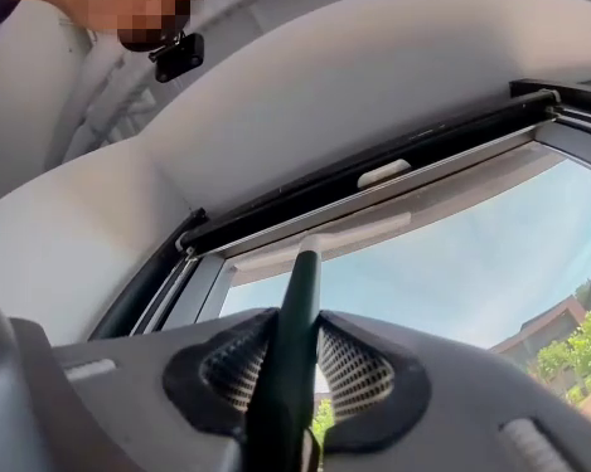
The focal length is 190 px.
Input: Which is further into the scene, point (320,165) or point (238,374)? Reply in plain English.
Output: In terms of distance to the camera, between point (320,165) and point (238,374) the larger belongs to point (320,165).
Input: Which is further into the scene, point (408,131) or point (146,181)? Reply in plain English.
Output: In terms of distance to the camera, between point (408,131) and point (146,181) the larger belongs to point (146,181).
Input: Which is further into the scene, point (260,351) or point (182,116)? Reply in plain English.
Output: In terms of distance to the camera, between point (260,351) and point (182,116) the larger belongs to point (182,116).
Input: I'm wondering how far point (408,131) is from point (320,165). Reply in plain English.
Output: The vector from point (320,165) to point (408,131) has a length of 19.3 cm.
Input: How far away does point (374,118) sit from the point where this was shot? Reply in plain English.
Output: The estimated depth of point (374,118) from the camera is 31.3 cm.
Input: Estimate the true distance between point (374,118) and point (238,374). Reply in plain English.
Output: The actual distance between point (374,118) and point (238,374) is close to 41.1 cm.
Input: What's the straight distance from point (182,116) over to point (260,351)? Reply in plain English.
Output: Point (182,116) and point (260,351) sit about 44.6 cm from each other.
